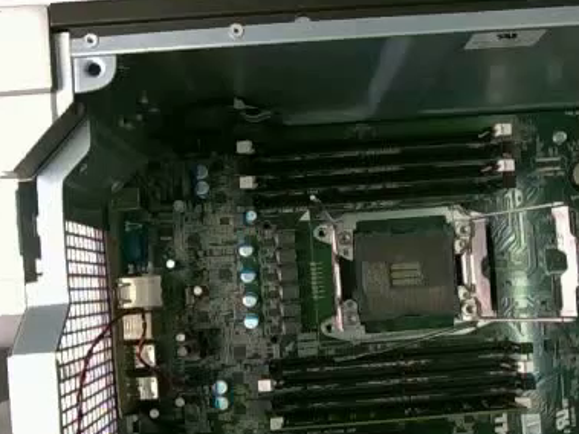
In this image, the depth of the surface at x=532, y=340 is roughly 348 millimeters.
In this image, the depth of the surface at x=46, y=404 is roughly 199 millimeters.
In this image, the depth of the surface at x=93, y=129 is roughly 232 millimeters.
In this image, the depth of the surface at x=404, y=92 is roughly 311 millimeters.
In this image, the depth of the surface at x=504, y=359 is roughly 344 millimeters.
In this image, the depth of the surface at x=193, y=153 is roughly 361 millimeters.
